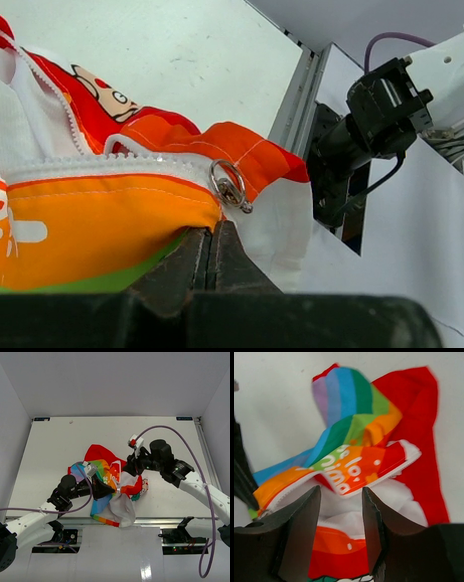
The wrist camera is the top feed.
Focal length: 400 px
the zipper at pixel column 117, row 166 camera depth - 139 millimetres
pixel column 215, row 59 camera range - 508 millimetres
pixel column 364, row 289 observed depth - 450 millimetres
sensor-to-pixel column 7, row 106 distance - 248 millimetres
camera range to pixel column 154, row 76 - 431 millimetres
